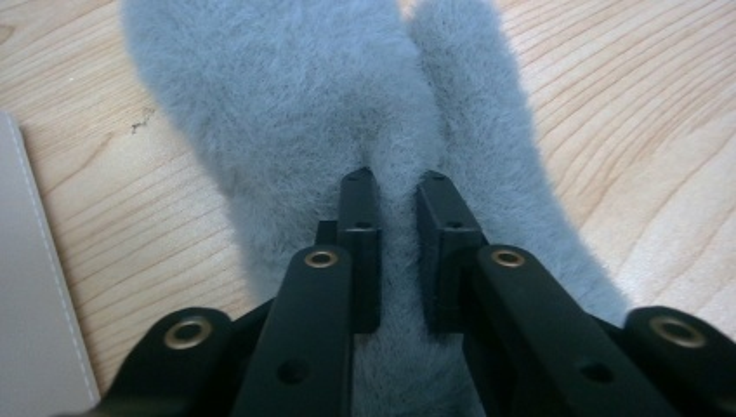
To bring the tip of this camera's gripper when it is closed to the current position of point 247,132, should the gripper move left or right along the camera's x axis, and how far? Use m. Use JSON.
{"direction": "left", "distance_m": 0.047}

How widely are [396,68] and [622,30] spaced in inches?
3.62

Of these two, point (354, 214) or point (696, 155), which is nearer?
point (354, 214)

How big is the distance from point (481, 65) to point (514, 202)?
52 millimetres

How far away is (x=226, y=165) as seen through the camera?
11.3 centimetres

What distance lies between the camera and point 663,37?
0.465 ft

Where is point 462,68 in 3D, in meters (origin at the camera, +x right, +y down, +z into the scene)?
(0.032, -0.048, 0.128)

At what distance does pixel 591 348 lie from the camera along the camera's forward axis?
53 mm

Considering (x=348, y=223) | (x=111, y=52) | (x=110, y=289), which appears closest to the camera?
(x=348, y=223)

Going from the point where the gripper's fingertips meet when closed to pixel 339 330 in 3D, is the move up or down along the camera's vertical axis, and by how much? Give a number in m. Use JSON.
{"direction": "down", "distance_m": 0.016}

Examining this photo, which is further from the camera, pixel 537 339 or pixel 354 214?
pixel 354 214

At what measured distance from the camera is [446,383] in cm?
9.7

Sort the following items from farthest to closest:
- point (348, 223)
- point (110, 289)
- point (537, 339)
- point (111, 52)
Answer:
point (111, 52) > point (110, 289) > point (348, 223) > point (537, 339)

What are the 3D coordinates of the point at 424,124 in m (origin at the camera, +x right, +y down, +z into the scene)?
(0.018, -0.027, 0.120)

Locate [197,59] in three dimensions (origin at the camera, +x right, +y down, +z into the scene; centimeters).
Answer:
(-5.6, -4.9, 12.3)

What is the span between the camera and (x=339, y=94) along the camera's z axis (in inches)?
4.73

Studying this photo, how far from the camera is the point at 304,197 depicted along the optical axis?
4.44 inches

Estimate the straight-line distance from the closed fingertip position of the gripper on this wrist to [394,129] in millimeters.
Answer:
27

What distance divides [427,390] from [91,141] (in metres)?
0.136

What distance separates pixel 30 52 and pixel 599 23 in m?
0.216

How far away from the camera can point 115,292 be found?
0.115 meters

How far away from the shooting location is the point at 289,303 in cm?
6.3

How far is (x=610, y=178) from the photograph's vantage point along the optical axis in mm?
126

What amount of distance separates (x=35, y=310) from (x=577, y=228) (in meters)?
0.167

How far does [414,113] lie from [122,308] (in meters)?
0.108

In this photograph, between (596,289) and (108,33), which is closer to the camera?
(596,289)

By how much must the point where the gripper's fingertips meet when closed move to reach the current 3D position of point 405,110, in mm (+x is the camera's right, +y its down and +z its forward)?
(2, -33, 8)
